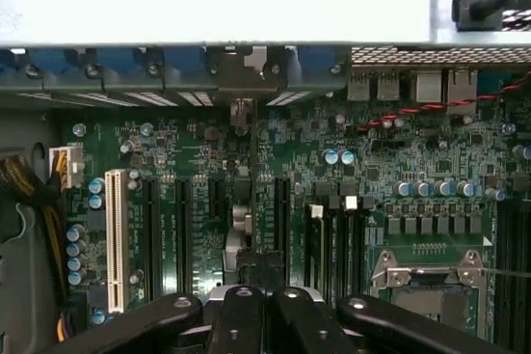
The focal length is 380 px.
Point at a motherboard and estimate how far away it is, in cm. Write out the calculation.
Pixel: (350, 205)
Endpoints: (67, 215), (497, 217)
Size in pixels = sqrt((497 - 67)^2 + (217 - 215)^2) = 430 px
Real size ≈ 27.4 cm
Depth = focal length * real size / size in pixels = 380 * 27.4 / 430 = 24.2 cm
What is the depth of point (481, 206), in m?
0.24
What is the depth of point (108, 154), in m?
0.23
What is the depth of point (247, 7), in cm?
8.5
